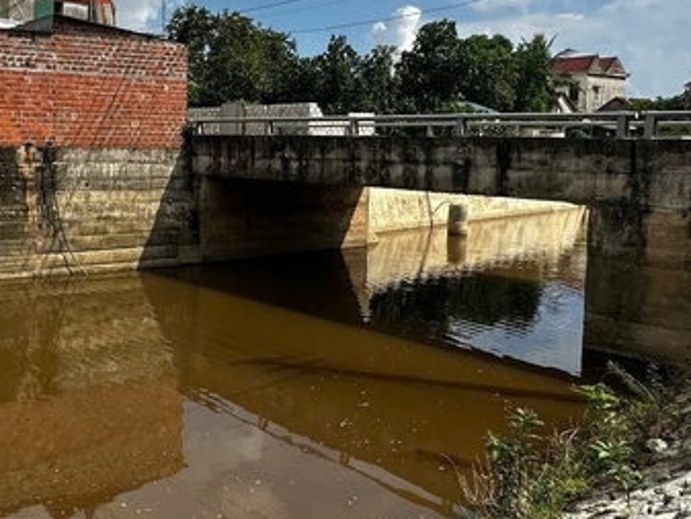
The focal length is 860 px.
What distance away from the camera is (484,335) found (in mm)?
14870

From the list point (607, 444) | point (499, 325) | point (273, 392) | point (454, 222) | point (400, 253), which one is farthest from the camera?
point (454, 222)

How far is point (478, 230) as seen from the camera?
100 feet

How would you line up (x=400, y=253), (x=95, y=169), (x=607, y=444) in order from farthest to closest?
1. (x=400, y=253)
2. (x=95, y=169)
3. (x=607, y=444)

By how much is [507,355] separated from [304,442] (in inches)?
194

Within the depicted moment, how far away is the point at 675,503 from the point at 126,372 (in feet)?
26.5

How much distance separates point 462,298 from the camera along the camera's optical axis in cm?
1821

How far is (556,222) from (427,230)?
23.3 ft

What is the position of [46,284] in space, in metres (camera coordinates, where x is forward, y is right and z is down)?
(17.47, -6.33, 0.51)

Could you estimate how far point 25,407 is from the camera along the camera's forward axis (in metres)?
10.2

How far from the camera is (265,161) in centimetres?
1833

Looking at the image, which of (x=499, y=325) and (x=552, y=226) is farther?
(x=552, y=226)

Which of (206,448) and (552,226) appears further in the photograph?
(552,226)

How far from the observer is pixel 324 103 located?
141ft

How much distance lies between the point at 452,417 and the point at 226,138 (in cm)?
1097

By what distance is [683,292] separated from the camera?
1214cm

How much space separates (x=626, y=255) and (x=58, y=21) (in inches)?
511

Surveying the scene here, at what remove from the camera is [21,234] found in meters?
17.5

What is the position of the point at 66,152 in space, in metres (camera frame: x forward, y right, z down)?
(18.14, -6.07, -2.31)

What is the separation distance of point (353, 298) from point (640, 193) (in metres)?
6.76

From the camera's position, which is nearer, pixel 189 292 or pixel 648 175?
pixel 648 175

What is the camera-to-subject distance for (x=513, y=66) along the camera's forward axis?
4734 cm

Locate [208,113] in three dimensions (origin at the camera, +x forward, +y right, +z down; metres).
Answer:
(29.57, -4.81, -4.96)
